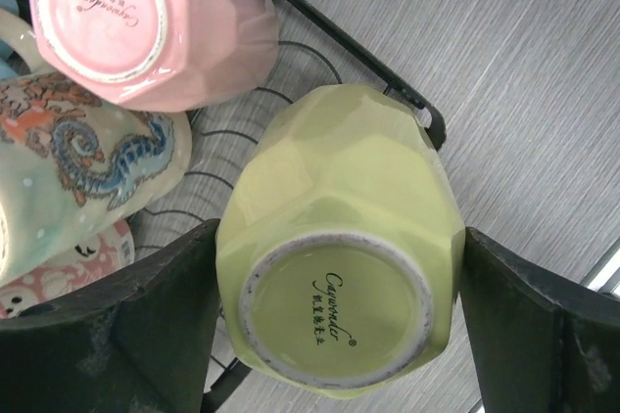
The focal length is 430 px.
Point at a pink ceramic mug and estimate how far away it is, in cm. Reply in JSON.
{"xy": [156, 22], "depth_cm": 14.9}
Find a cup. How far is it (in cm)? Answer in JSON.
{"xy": [101, 255], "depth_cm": 26.0}
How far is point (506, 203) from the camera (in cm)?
30.6
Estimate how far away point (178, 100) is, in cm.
17.7
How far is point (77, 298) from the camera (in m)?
0.082
